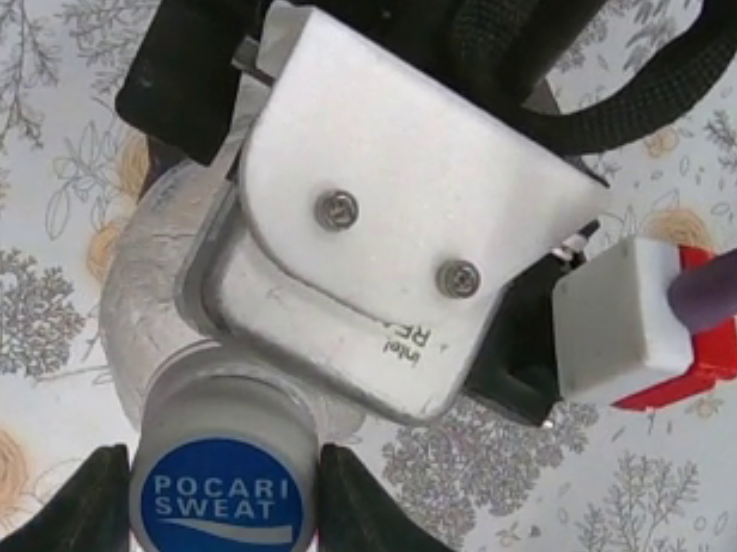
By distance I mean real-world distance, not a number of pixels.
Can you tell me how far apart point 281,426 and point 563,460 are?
329 millimetres

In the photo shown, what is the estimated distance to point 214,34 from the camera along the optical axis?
0.200 m

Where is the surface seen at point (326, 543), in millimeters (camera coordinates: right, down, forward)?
(-5, 29, 100)

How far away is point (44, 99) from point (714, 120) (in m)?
0.304

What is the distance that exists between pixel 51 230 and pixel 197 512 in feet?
0.871

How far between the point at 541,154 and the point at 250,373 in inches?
2.13

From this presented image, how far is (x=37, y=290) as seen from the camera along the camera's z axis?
36.7 centimetres

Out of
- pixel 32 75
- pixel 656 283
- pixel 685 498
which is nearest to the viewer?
pixel 656 283

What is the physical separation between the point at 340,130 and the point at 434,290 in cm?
2.5

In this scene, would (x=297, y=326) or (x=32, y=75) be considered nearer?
(x=297, y=326)

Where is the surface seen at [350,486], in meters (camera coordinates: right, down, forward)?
(-0.002, 0.028, 0.122)

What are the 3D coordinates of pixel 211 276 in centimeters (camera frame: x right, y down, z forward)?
(-2.1, 0.0, 12.7)

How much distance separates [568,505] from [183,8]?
32.0 cm

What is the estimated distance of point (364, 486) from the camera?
0.122 m

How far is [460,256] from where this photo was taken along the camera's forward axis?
0.133 meters

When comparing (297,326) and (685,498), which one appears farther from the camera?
(685,498)

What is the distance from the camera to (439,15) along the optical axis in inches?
7.33

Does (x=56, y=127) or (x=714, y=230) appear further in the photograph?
(x=714, y=230)

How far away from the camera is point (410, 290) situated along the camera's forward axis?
131 mm

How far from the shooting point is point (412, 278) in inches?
5.16

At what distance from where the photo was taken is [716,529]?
18.49 inches

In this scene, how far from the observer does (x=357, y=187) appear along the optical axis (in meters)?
0.128

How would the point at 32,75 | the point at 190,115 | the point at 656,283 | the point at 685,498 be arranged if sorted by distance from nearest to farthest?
the point at 656,283 < the point at 190,115 < the point at 32,75 < the point at 685,498
